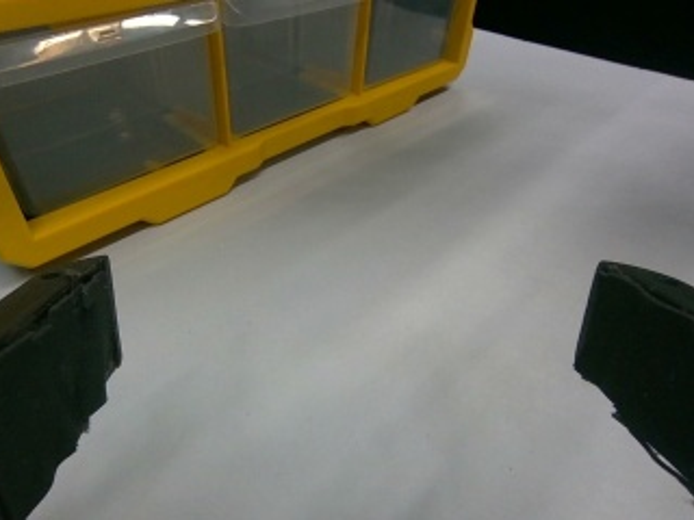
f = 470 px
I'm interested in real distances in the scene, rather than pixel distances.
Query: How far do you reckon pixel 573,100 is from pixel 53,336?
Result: 46.8 cm
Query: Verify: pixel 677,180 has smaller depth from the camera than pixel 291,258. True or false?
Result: False
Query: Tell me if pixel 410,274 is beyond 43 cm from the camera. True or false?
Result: False
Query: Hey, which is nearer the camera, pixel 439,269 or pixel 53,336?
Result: It looks like pixel 53,336 is nearer.
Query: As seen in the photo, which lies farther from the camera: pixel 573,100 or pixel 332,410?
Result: That's pixel 573,100.
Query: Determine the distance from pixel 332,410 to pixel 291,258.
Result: Around 9.0 cm.
